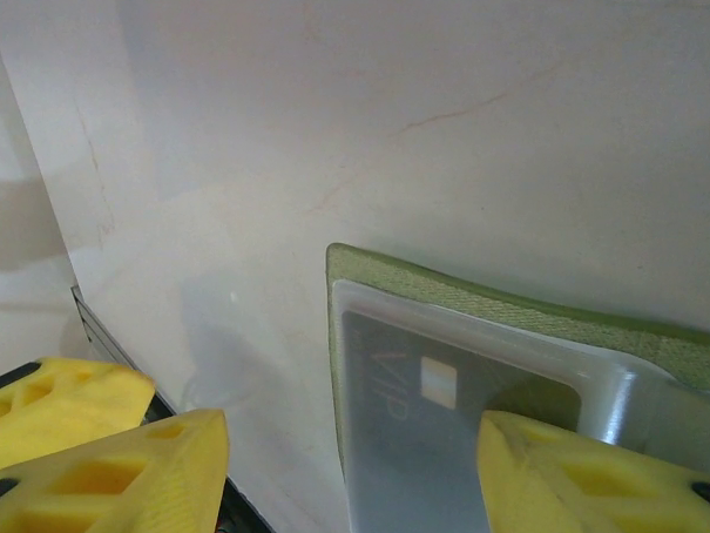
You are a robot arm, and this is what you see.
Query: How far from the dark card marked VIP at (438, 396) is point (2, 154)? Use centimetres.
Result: About 52.9 cm
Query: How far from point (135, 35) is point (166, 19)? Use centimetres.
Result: About 3.3 cm
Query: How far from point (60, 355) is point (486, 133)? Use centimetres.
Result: About 62.6 cm
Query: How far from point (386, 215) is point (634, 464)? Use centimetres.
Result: About 7.1 cm
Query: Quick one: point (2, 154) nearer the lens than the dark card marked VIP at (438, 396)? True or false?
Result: False
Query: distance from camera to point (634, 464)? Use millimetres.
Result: About 70 mm
